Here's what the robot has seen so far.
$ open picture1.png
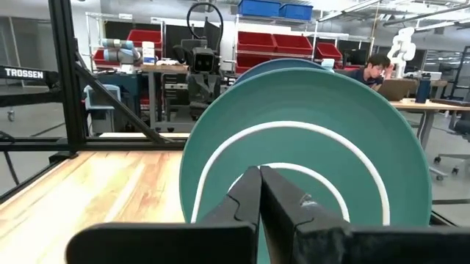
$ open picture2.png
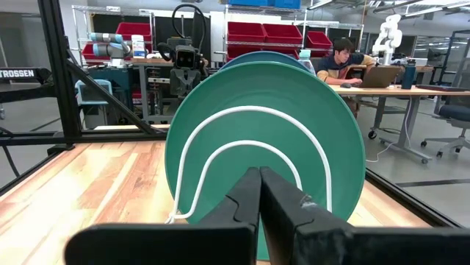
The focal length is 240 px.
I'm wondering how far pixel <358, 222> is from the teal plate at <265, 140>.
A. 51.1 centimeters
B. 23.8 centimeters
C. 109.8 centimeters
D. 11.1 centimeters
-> B
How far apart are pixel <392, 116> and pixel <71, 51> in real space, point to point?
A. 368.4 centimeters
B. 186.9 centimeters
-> A
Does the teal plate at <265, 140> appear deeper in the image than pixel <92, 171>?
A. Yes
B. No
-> B
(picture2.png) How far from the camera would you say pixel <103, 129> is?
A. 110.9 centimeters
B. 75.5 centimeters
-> B
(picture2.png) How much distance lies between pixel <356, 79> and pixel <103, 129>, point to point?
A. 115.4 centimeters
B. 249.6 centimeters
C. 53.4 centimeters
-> B
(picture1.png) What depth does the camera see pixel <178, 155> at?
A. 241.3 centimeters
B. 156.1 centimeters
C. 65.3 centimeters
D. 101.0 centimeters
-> C
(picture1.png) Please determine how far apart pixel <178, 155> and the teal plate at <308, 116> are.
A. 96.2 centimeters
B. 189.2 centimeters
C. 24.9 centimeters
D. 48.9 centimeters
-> D
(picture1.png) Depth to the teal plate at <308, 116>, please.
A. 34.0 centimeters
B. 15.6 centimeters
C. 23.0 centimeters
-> C
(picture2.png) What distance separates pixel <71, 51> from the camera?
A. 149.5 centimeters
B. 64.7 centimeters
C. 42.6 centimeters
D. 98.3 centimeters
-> B
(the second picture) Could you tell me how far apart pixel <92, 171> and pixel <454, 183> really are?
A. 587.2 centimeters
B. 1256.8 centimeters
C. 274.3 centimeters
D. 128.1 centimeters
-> C
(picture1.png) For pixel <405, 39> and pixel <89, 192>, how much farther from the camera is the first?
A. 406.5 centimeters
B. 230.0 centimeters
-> B
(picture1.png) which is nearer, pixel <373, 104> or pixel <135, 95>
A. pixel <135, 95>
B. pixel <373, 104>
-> B
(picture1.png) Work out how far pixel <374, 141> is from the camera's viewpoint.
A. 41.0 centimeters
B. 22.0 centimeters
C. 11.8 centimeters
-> B
